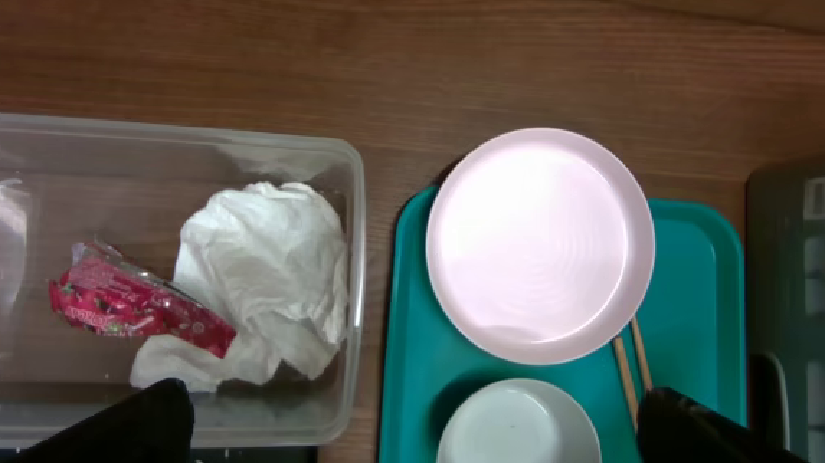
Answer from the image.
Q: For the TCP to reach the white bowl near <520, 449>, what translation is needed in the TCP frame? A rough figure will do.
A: 8cm right, 24cm down and 19cm forward in the gripper frame.
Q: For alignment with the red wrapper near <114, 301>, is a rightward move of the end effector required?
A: Nope.
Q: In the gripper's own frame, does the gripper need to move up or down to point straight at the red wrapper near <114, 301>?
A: To aim directly at the red wrapper near <114, 301>, the end effector must shift, in its own frame, down.
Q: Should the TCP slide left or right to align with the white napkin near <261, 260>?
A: That's left.
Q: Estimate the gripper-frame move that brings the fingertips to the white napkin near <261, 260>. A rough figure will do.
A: In the end effector's own frame, reaching the white napkin near <261, 260> takes a move of 12cm left, 9cm down and 23cm forward.
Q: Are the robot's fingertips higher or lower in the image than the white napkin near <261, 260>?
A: The robot's fingertips are lower in the image.
